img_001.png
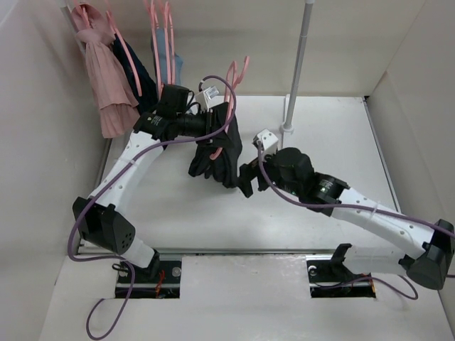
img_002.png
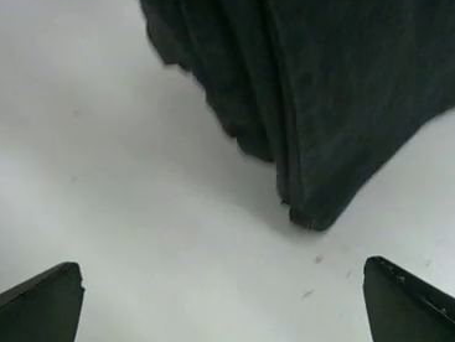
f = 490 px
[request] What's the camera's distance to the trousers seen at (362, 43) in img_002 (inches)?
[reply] roughly 9.2 in
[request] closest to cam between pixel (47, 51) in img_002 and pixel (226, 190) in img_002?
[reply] pixel (226, 190) in img_002
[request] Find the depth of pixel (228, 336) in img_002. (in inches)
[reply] roughly 14.0 in
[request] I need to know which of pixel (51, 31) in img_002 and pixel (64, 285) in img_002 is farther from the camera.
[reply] pixel (51, 31) in img_002
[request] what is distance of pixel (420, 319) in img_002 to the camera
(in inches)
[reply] roughly 3.9 in
